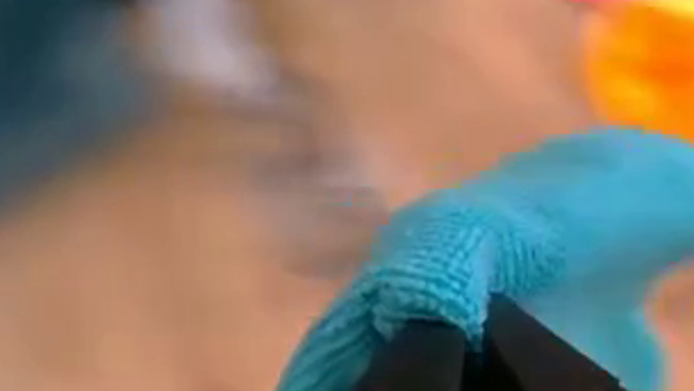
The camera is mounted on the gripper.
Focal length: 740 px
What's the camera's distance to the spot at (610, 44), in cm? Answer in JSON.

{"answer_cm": 44.6}

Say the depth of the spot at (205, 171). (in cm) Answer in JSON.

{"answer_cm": 64.2}

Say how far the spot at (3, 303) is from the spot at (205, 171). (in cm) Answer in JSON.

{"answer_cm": 20.5}

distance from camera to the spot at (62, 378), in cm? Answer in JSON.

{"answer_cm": 58.8}

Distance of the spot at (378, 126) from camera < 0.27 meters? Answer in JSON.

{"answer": false}

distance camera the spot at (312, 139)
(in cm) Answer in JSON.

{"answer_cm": 61.6}

